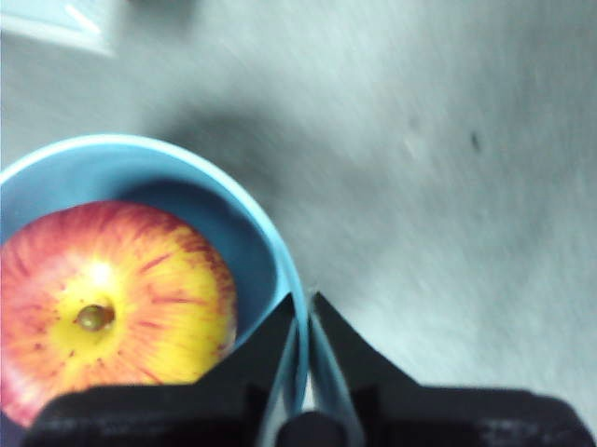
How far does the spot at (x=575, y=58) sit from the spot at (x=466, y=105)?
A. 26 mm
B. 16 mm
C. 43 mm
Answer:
C.
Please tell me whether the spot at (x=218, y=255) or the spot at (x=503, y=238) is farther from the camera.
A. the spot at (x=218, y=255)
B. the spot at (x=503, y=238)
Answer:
B.
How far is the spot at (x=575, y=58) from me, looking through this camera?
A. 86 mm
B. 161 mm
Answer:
B.
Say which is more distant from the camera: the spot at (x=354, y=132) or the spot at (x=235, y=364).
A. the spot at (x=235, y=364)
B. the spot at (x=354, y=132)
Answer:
B.
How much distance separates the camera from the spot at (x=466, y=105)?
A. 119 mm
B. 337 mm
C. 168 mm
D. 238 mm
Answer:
C.
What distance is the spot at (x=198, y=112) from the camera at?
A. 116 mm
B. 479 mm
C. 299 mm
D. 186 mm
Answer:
D.
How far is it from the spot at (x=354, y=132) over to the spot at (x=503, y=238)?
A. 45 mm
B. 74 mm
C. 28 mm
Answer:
B.
